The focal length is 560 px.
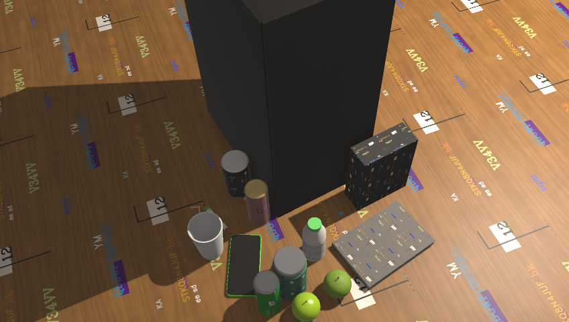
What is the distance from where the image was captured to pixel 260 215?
131.6 cm

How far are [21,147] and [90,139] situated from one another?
0.187m

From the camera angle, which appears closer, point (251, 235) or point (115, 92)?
point (251, 235)

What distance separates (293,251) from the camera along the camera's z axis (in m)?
1.161

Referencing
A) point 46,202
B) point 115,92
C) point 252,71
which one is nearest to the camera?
point 252,71

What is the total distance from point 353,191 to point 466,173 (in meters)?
0.315

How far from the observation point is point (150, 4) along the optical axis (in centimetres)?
185.4

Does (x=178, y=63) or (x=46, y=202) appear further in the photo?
(x=178, y=63)

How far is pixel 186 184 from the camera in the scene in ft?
4.705

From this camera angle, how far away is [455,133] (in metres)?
1.506

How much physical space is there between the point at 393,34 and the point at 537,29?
448 millimetres

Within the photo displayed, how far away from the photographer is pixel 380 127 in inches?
60.09

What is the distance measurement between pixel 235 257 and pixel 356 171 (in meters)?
0.347

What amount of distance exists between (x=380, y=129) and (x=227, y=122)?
421 millimetres

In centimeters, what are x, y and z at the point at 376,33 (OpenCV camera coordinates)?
(17.1, -23.6, 103.4)

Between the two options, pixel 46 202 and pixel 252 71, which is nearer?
pixel 252 71

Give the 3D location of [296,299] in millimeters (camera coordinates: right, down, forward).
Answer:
(27, 297, 1196)

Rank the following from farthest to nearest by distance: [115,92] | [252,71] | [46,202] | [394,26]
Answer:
[394,26] > [115,92] > [46,202] > [252,71]

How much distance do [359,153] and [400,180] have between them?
0.194 metres

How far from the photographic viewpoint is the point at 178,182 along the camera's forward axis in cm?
143.9

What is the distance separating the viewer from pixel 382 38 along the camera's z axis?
1054mm

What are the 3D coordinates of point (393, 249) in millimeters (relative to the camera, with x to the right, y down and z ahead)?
(254, 205, 1295)

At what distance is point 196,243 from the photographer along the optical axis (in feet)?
4.051
